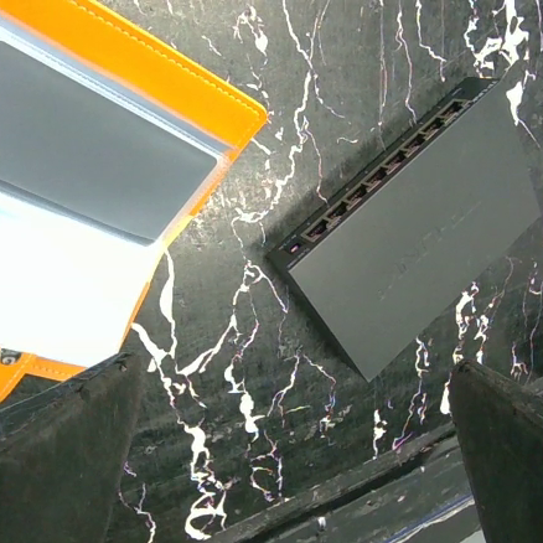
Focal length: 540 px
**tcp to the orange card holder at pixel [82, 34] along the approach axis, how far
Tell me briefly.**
Looks like 9.3 cm.

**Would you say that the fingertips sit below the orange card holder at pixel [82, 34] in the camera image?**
Yes.

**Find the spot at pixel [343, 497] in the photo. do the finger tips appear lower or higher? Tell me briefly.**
In the photo, the finger tips appear higher than the spot at pixel [343, 497].

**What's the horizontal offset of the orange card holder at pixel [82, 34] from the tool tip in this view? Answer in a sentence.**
I'd say 6.8 cm left.

